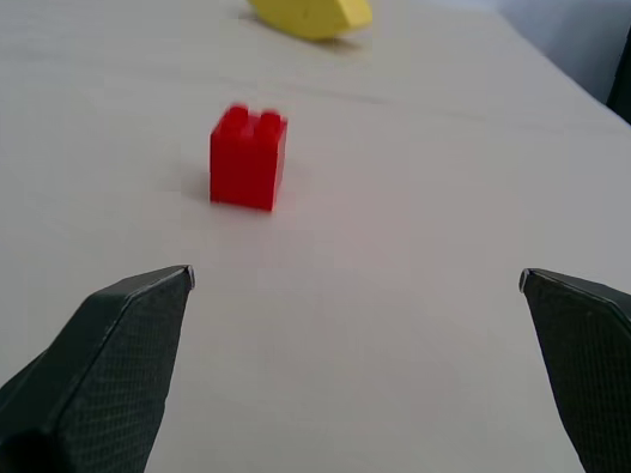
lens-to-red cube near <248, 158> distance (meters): 0.222
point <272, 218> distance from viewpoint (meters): 0.228
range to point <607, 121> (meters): 0.414
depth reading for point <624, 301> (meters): 0.071
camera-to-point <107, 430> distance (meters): 0.064
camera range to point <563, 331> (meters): 0.083
